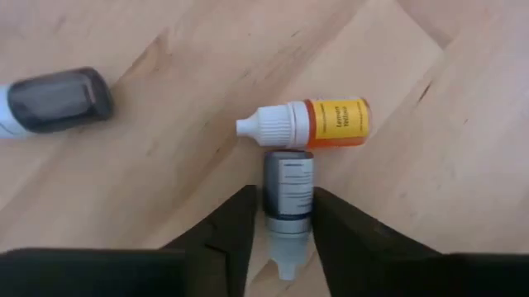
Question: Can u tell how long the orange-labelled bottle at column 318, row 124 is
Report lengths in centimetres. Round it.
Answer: Roughly 5cm.

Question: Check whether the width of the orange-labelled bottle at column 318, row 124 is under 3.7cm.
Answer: yes

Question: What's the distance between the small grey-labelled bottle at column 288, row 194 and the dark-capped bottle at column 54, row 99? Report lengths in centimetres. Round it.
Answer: 8cm or so.

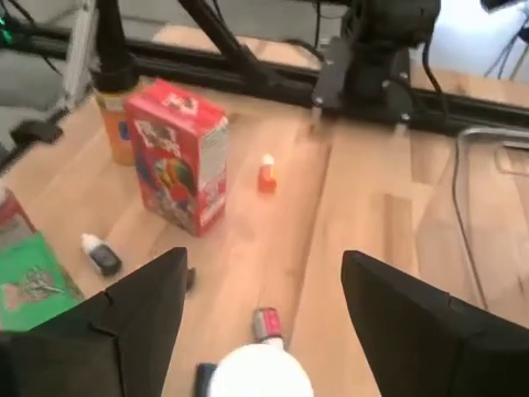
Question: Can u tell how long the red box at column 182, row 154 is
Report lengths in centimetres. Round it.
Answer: Roughly 14cm.

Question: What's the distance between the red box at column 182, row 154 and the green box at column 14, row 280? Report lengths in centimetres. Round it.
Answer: 15cm or so.

